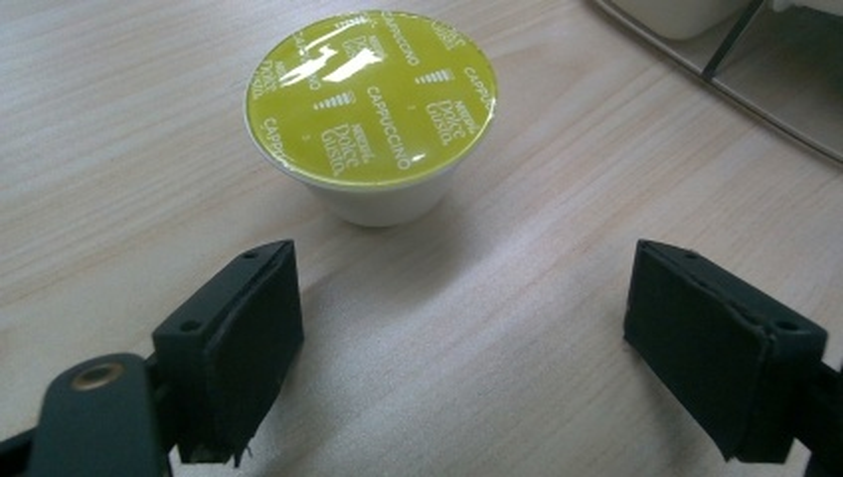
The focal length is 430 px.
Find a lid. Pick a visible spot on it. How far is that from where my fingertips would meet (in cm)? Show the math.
Where the fingertips would meet: at (458, 267), depth ≈ 11.4 cm
Lid: at (372, 92), depth ≈ 9.3 cm
Ahead = object depth − fingertip depth = 9.3 − 11.4 = -2.1 cm
Right of the fingertips ≈ -2.0 cm
Down from the fingertips ≈ -3.9 cm
Straight-line distance = √(ahead² + right² + down²) = √((-2.1)² + (-2.0)² + (-3.9)²) = 4.9 cm
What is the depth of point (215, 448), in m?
0.062
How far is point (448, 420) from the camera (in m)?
0.097
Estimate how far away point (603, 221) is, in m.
0.122
